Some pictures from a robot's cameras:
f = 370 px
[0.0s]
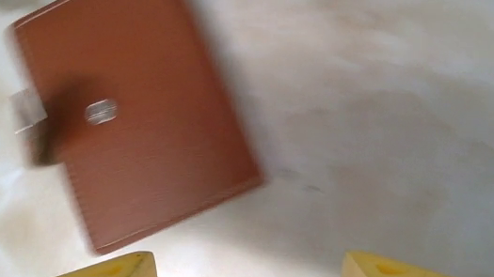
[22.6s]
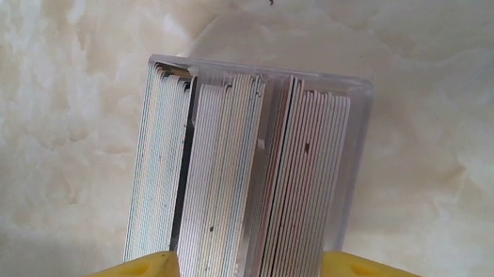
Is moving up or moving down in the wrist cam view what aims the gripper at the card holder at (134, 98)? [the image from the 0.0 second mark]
up
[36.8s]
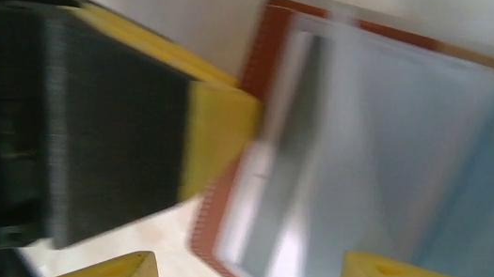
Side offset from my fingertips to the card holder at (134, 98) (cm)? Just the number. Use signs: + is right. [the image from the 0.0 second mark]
-4.5
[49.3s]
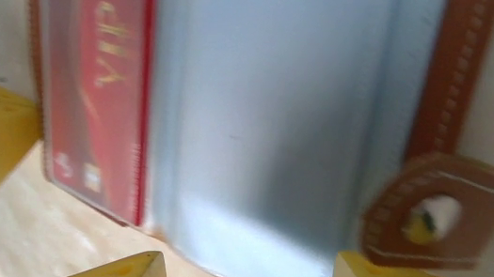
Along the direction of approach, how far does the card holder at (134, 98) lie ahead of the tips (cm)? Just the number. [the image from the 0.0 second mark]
6.8
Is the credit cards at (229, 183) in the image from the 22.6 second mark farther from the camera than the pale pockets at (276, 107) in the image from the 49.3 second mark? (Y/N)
Y
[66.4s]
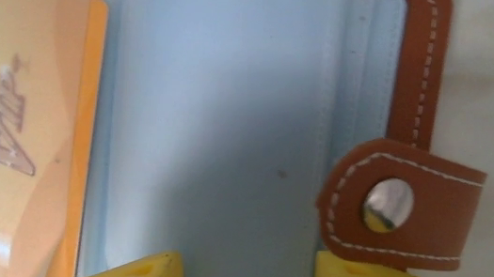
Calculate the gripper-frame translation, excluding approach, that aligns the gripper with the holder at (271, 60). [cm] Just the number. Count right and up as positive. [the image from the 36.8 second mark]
[0.8, 3.9]
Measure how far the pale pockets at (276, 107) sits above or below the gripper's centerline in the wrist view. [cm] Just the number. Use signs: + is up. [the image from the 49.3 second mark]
3.6
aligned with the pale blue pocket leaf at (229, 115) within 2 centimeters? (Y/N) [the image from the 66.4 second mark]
N
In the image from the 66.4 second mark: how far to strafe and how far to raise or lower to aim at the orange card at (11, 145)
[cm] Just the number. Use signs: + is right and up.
[-6.9, 2.2]
